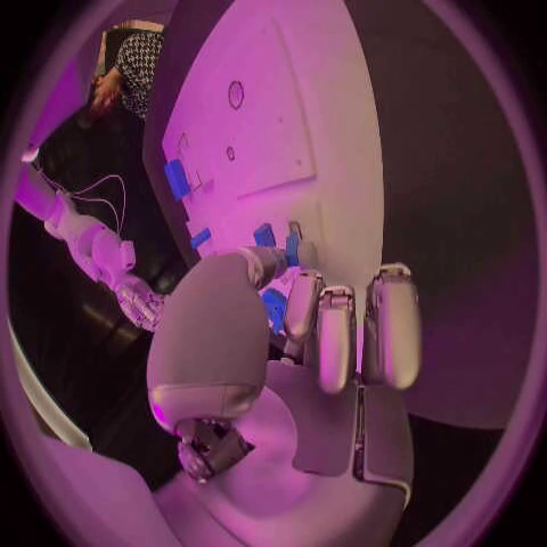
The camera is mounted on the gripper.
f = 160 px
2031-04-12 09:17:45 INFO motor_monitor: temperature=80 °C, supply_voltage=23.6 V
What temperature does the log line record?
The log line records a temperature of 80 °C.
How far does the camera sit from the spot at pixel 332,149?
95 millimeters from the camera.
camera to the spot at pixel 361,284 distance pls
That's 133 millimeters.
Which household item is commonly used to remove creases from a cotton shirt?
A clothes iron.
please estimate depth for the spot at pixel 277,326
253 millimeters or so.
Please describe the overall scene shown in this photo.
A robotic hand with thick, jointed fingers is seen close up over a pale work surface holding several small blue objects. Another robotic arm reaches in from the left against a dark background, and part of a person in a patterned garment is visible at the upper left. The whole scene has a strong pink and purple tint.
What's the z-distance of the spot at pixel 354,238 from the camera?
I'd estimate 118 millimeters.
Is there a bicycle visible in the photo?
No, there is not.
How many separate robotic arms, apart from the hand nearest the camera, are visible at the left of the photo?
One.
